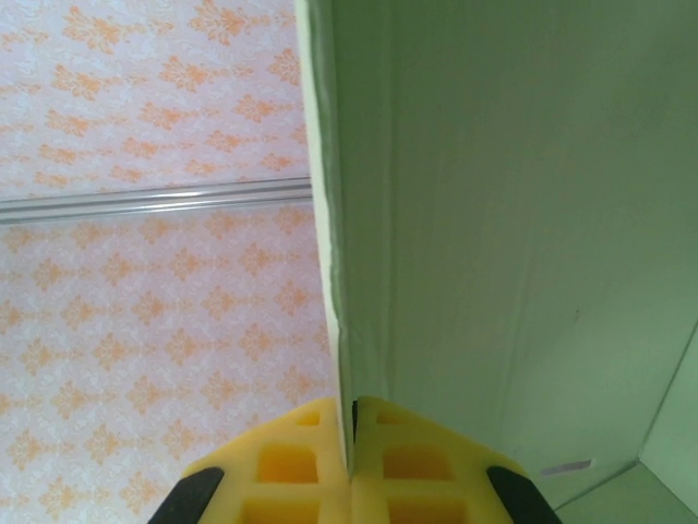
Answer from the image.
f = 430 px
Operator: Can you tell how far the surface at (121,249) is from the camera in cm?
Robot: roughly 75.2 cm
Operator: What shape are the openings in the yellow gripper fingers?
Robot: The larger openings are roughly rectangular.
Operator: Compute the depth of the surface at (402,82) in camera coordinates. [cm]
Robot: roughly 8.3 cm
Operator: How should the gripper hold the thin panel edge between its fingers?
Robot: It should pinch the edge gently but firmly, so that the panel neither bends nor slips.
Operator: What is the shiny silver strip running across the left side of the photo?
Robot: It looks like a metallic trim strip running across the patterned surface.
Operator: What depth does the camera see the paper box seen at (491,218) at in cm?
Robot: roughly 10.3 cm
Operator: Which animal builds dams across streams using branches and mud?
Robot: The beaver
